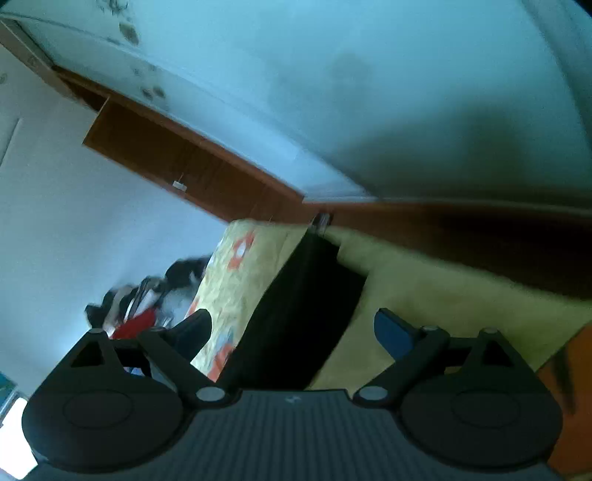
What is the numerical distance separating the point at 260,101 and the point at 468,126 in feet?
1.694

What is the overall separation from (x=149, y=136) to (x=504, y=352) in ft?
8.871

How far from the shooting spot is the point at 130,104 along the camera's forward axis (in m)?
1.201

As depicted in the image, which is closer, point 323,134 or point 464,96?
point 464,96

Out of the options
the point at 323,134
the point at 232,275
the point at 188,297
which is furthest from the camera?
the point at 188,297

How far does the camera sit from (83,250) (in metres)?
2.058

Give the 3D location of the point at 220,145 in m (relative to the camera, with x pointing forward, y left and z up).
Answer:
(1.403, 0.424, 0.597)

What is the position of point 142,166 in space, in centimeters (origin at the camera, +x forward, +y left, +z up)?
(214.9, 141.8, 79.1)

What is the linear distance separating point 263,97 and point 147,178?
6.754 feet

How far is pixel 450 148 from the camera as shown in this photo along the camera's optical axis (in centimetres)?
42.5

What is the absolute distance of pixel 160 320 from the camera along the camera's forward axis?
2006 mm

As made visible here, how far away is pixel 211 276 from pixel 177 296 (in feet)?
5.580

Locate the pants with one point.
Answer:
(303, 307)

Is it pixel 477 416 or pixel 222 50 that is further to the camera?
pixel 222 50

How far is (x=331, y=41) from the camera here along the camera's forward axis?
319 mm

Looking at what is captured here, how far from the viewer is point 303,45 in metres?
0.353

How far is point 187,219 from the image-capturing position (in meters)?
2.396

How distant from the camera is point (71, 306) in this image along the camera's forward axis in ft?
6.734
